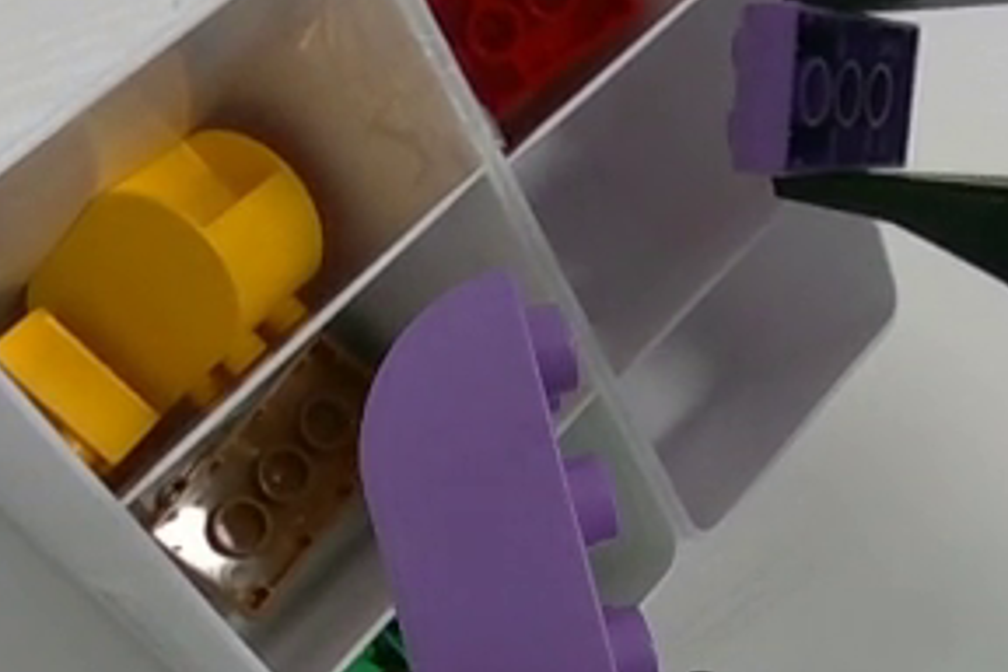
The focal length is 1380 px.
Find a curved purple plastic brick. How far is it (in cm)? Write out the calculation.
Position in the image: (512, 586)
Edge pixels: (403, 633), (596, 582)
Span in the image = √((596 - 403)² + (633 - 582)²) = 200 px
True span ≈ 1.8 cm
Depth = focal length · true span / span in the image = 1380 · 1.8 / 200 = 12.4 cm
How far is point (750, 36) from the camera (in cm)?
26.9
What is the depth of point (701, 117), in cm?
35.2
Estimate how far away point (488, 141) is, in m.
0.257
